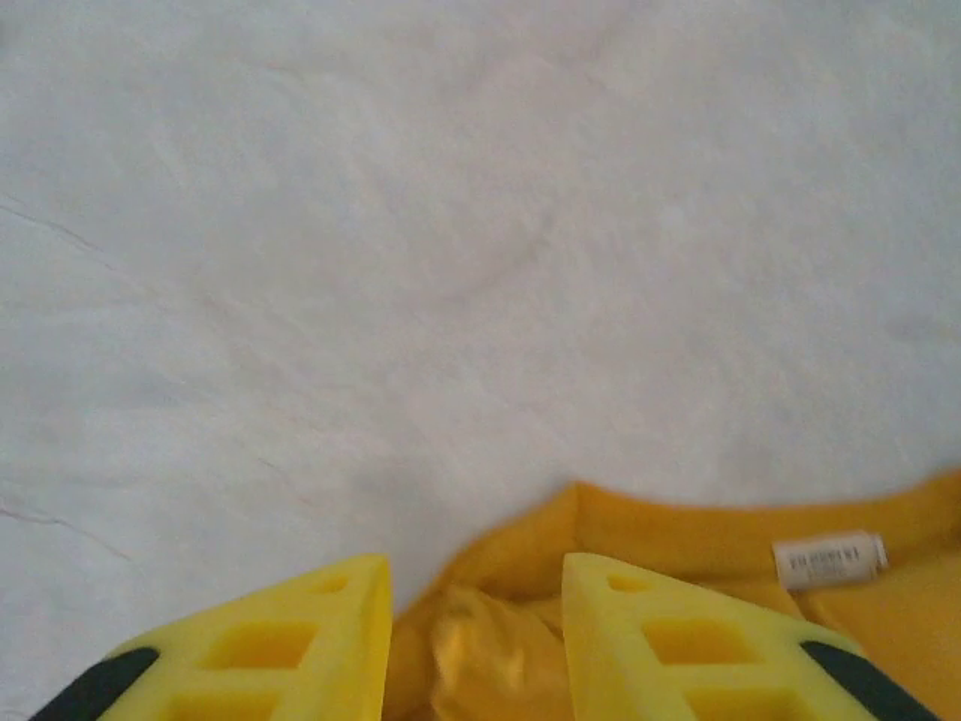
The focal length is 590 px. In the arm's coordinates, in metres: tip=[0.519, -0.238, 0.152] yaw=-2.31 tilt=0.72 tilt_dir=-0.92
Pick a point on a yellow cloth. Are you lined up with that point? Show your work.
Yellow cloth: at (478, 646)
Spot straight below the gripper: (422, 545)
Offset right in the picture ≈ 0.018 m
Offset up in the picture ≈ -0.031 m
Picture right, in the arm's axes = (cos(yaw), sin(yaw)) = (cos(-2.31), sin(-2.31)) = (-0.674, -0.739)
Picture up, in the arm's axes = (-sin(yaw), cos(yaw)) = (0.739, -0.674)
Move = offset right × picture right + offset up × picture up = 0.018 × (-0.674, -0.739) + (-0.031) × (0.739, -0.674) = (-0.035, 0.008) m
Target = tip + move = (0.519, -0.238) + (-0.035, 0.008) = (0.484, -0.230) m
Distance to move = √((-0.035)² + 0.008²) = 0.036 m
Lined up (within 0.02 m)? 0.036 ≥ 0.02, so no
